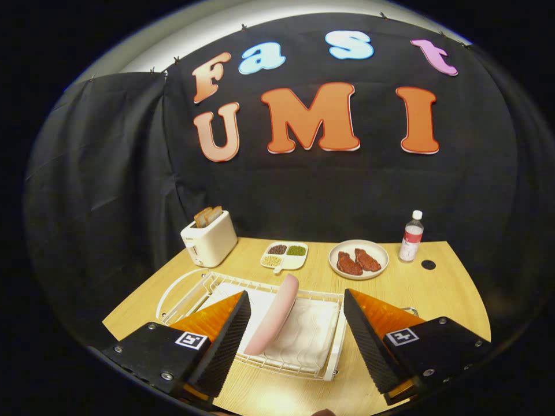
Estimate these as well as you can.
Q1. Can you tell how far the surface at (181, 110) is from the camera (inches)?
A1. 32 in

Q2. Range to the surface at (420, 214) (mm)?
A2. 425 mm

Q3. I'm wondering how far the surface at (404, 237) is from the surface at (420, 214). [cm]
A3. 10 cm

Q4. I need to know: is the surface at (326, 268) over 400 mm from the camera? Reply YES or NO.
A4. YES

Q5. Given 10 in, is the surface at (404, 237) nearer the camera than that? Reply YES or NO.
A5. NO

